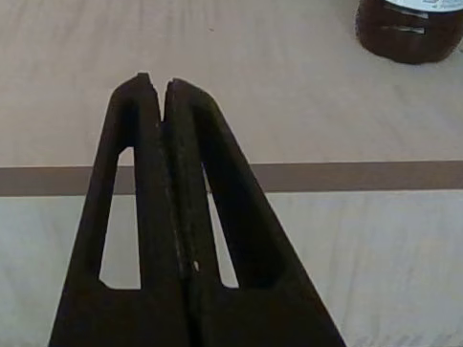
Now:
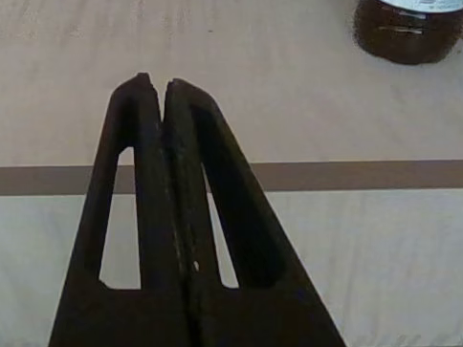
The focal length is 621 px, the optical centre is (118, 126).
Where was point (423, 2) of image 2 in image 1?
[426, 1]
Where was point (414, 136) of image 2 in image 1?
[417, 136]
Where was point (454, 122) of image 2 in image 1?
[457, 123]
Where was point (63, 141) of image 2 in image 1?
[63, 141]
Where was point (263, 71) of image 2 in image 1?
[265, 70]
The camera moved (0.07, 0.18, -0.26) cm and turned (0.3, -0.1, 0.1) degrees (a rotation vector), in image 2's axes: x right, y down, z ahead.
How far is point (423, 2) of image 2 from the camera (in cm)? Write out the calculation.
In image 1: (426, 1)
Lens distortion: small
Corrected for the turn = (426, 1) rotated by (-0.3, 0.1, -0.1) degrees = (427, 4)
Shift in x = 427 - 423 = 4 px, too small to triangulate
Depth by eye ≈ 34.6 cm
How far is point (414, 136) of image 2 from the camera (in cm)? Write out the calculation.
In image 1: (417, 136)
Lens distortion: small
Corrected for the turn = (417, 136) rotated by (-0.3, 0.1, -0.1) degrees = (418, 139)
Shift in x = 418 - 414 = 4 px, too small to triangulate
Depth by eye ≈ 32.5 cm
